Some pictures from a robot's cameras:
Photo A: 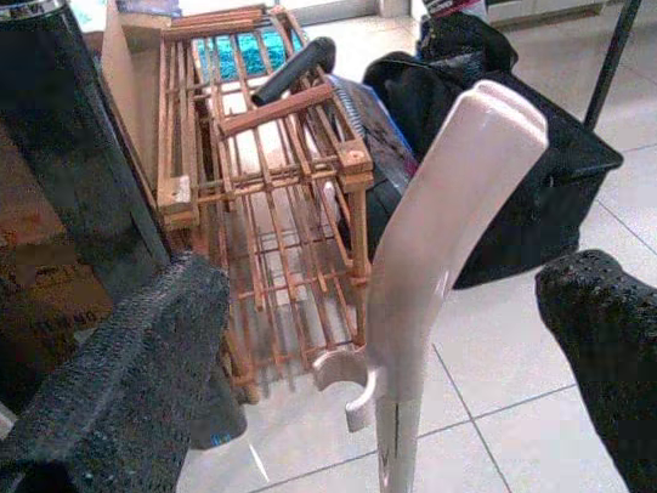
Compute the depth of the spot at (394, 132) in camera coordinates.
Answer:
87.2 cm
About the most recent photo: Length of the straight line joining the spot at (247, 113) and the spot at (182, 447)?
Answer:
59.5 cm
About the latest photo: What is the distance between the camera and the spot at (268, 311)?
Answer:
99.4 cm
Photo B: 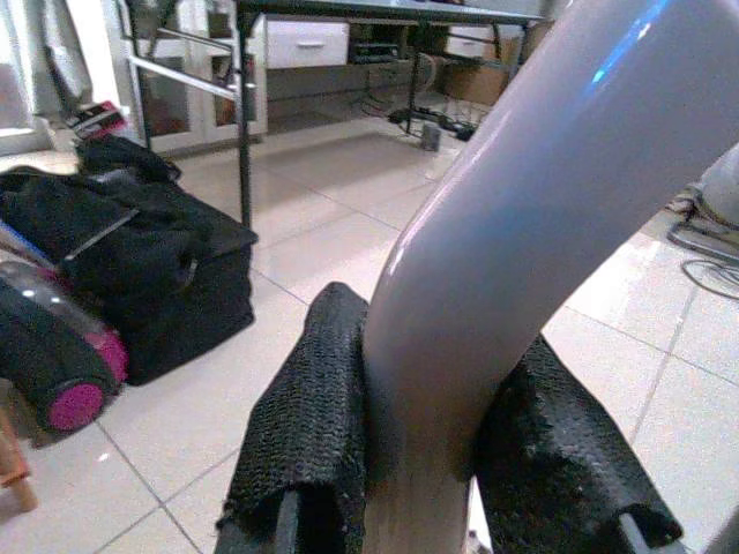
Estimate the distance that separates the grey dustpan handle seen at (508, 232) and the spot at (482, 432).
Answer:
3.1 cm
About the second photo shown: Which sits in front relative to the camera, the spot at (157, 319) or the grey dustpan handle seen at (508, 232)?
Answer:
the grey dustpan handle seen at (508, 232)
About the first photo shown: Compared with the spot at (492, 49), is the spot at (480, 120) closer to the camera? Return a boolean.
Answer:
true
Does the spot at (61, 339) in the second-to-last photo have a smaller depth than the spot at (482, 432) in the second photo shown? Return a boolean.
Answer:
false
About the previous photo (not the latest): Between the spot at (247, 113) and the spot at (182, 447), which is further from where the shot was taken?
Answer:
the spot at (247, 113)
